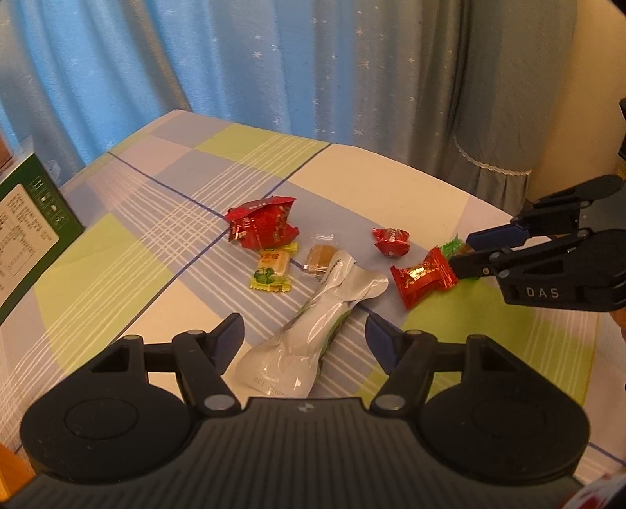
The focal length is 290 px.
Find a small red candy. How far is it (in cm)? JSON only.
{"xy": [392, 241], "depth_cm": 21.6}
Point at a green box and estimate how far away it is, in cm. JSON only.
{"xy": [55, 227], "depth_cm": 25.7}
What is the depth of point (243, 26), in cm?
51.5
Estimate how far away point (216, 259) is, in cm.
24.7
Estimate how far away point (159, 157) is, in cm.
38.2
